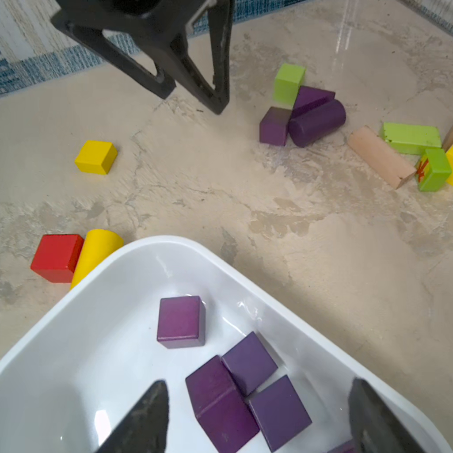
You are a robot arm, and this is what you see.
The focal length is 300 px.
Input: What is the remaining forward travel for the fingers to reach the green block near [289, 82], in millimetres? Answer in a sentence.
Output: The forward offset of the green block near [289, 82] from the gripper's fingertips along the approach axis is 323 millimetres.
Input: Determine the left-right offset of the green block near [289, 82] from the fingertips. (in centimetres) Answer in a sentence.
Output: Laterally, the green block near [289, 82] lies away from the gripper tips by 3.1 centimetres to the right.
